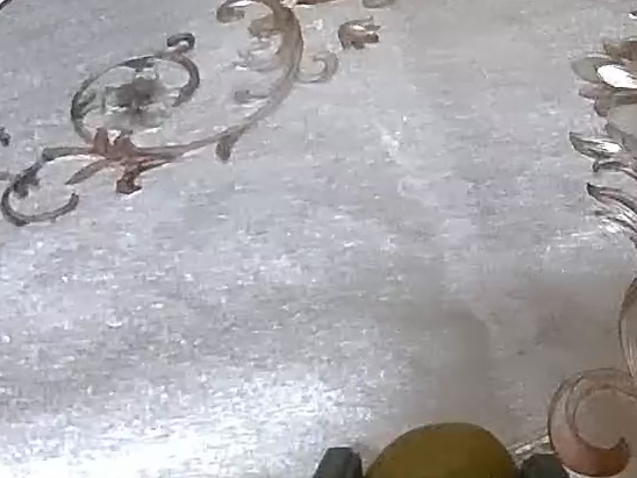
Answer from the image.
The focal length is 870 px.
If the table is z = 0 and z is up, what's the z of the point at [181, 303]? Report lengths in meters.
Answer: 0.000 meters
